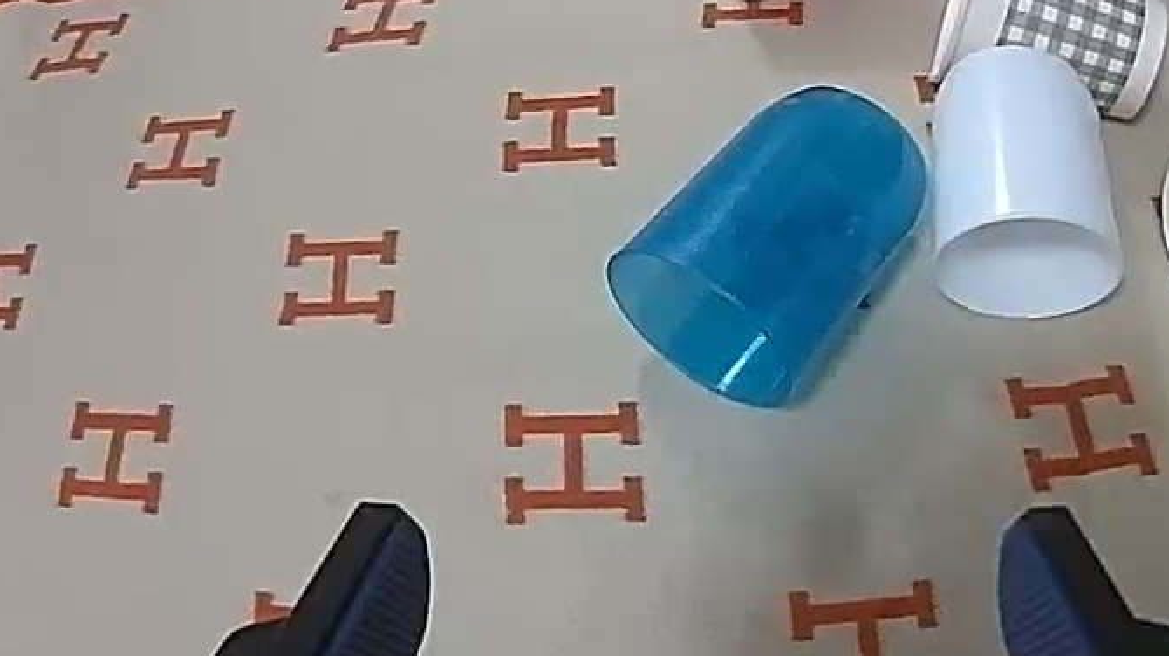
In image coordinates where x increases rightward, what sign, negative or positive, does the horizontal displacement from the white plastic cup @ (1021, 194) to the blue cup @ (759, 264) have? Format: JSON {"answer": "negative"}
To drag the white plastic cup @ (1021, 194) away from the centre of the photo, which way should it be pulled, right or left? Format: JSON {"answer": "right"}
